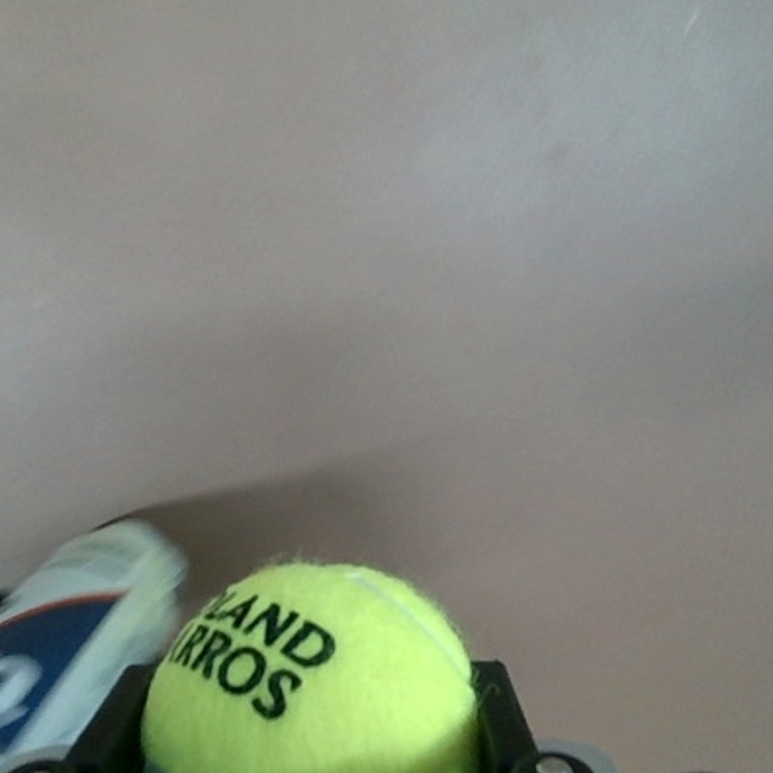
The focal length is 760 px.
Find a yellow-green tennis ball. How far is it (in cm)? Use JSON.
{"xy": [310, 721], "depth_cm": 11.7}
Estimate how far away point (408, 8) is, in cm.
37.2
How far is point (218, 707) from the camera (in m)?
0.121
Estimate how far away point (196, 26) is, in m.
0.373
